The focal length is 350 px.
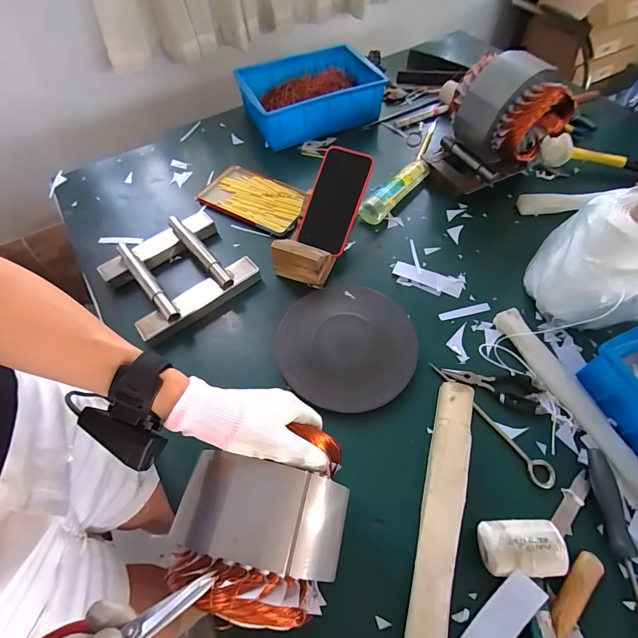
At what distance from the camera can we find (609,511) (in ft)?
1.231

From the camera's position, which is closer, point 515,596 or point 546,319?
point 515,596

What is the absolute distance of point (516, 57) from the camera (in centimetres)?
55.3

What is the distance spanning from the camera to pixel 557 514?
0.385 metres

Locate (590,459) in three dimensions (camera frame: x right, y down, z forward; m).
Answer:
(0.316, 0.164, 0.409)

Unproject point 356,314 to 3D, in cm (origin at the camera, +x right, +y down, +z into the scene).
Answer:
(5.5, -0.7, 51.7)

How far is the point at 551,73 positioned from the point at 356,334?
0.502 m

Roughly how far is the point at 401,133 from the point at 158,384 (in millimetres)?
738

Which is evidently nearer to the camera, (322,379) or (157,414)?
(157,414)

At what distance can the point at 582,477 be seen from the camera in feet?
1.339

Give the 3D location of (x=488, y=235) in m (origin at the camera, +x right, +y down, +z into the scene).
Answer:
(0.298, -0.147, 0.617)

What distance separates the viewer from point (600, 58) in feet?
4.877

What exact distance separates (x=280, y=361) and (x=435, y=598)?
0.999ft

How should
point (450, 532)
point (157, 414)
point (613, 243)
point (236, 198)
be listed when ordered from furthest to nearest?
1. point (236, 198)
2. point (613, 243)
3. point (450, 532)
4. point (157, 414)

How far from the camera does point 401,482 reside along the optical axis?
0.409 meters

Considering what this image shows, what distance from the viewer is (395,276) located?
56.6 centimetres

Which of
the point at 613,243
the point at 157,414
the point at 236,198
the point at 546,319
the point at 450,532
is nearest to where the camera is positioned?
the point at 157,414

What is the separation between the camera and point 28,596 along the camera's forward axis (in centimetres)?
33.1

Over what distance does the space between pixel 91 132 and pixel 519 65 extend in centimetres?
121.2

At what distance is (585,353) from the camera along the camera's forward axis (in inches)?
19.33

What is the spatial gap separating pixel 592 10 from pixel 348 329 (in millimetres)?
1817

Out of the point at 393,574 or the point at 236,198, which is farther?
the point at 236,198

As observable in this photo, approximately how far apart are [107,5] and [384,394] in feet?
3.190
